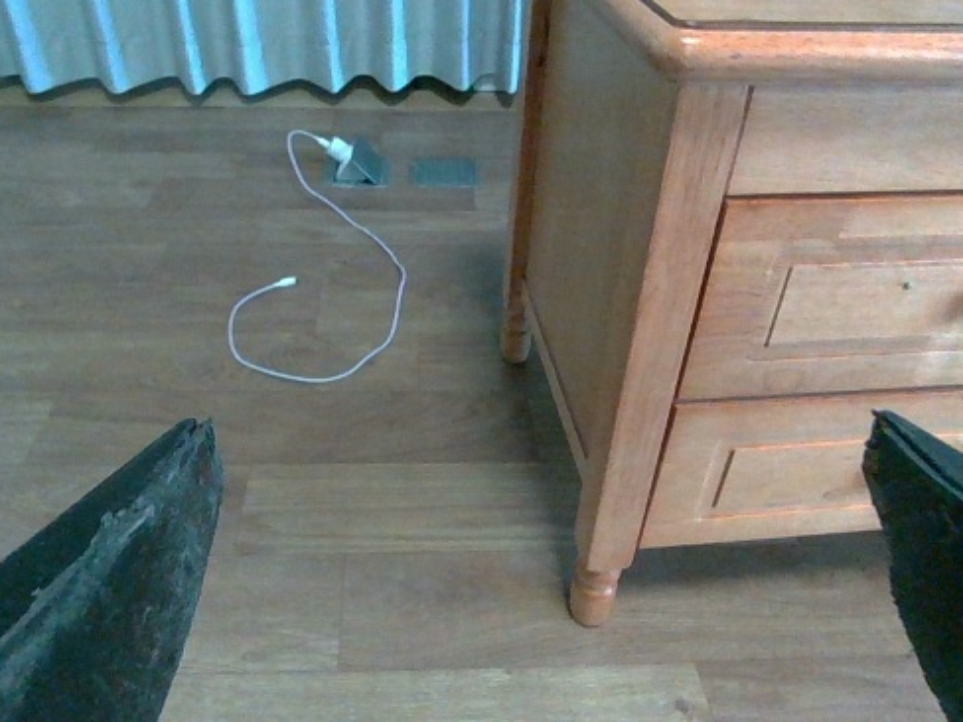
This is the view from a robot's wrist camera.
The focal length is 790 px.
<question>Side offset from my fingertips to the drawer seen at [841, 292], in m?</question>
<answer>0.228 m to the right</answer>
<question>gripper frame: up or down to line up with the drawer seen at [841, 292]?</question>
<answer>down</answer>
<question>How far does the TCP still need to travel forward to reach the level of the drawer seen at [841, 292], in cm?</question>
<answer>about 33.6 cm</answer>
